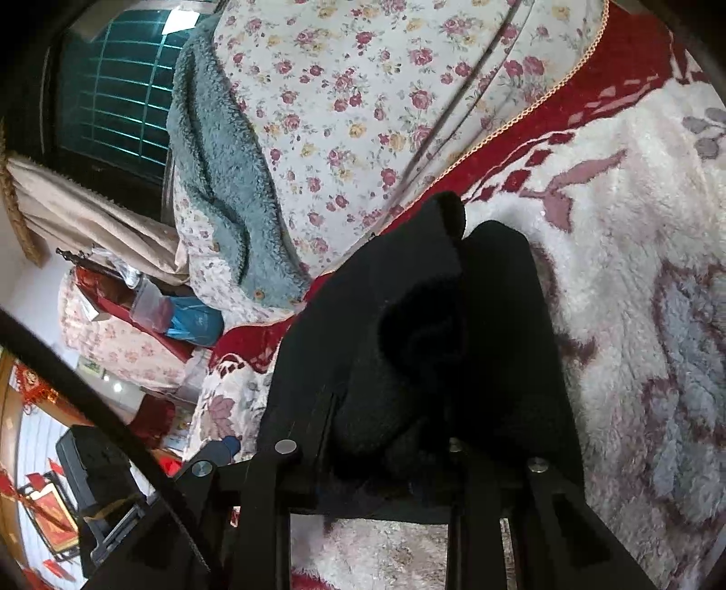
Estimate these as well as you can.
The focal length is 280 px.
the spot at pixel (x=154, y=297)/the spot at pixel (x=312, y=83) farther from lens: the spot at pixel (x=154, y=297)
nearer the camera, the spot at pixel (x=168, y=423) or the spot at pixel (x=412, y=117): the spot at pixel (x=412, y=117)
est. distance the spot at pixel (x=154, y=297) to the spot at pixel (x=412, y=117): 113.9 centimeters
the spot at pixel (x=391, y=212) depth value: 37.2 centimeters
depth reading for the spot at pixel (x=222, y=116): 36.4 centimeters
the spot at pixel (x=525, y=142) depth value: 17.7 centimeters
